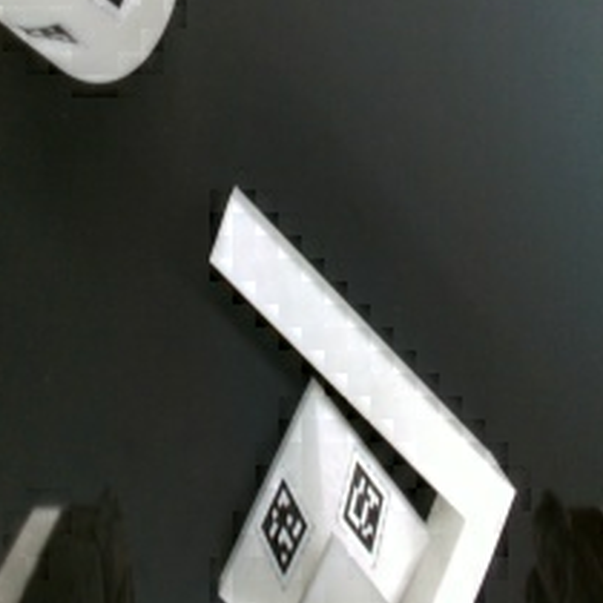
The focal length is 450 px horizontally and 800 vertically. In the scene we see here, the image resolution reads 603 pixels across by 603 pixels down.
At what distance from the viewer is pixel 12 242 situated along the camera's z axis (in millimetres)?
231

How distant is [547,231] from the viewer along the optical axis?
25.0 centimetres

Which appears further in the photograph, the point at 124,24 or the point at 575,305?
the point at 575,305

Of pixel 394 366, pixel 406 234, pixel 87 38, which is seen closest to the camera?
pixel 87 38

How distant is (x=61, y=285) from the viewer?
23.5cm

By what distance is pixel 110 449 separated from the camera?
0.810 ft

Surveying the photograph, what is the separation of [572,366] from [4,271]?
310 millimetres

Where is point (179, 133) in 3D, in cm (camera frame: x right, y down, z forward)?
(-6.2, -4.8, 23.0)

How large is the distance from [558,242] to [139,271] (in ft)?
0.75

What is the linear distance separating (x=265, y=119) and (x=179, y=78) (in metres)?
0.04

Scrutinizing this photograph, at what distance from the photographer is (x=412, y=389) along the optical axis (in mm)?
226

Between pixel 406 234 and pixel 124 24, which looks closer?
pixel 124 24

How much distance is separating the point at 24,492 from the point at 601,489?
33.1 cm

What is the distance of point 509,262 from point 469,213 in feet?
0.09

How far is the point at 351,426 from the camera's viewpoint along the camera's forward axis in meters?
0.25

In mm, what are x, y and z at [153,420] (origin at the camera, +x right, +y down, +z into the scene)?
(-80, 36, 247)

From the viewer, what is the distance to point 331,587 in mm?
197

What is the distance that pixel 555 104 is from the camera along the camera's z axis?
0.794 ft

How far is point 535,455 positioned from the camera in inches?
10.47

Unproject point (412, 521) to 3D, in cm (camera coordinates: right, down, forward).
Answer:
(6.2, 6.9, 25.3)

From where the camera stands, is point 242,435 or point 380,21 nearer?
point 380,21

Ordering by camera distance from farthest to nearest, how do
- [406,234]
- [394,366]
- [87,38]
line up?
[406,234]
[394,366]
[87,38]

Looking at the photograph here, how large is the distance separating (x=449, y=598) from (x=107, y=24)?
224 mm
